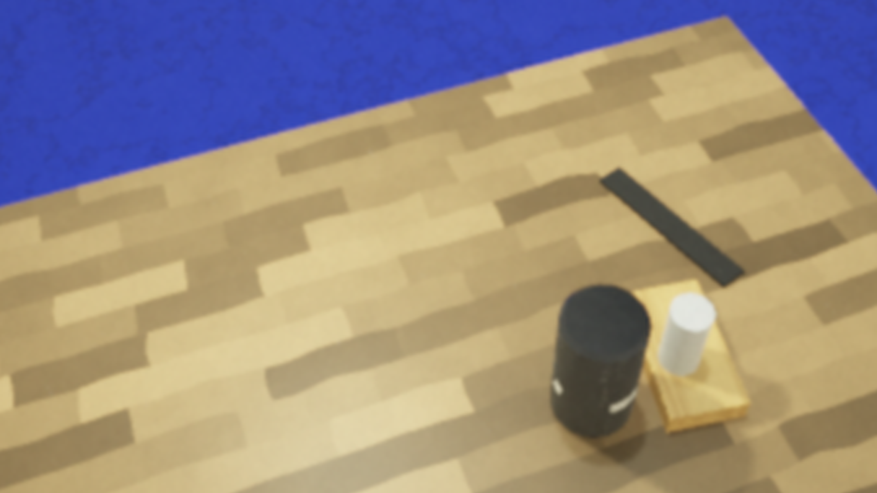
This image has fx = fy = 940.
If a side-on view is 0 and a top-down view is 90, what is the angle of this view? 53 degrees
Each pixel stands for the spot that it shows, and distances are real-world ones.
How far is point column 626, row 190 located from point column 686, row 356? 0.21 meters
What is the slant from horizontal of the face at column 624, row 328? 0 degrees
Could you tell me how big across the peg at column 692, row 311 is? 0.03 meters
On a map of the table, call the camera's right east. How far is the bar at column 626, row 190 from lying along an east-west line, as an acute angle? 53 degrees
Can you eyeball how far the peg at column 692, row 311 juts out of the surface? 0.07 meters
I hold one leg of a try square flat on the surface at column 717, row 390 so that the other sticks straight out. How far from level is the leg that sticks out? 90 degrees
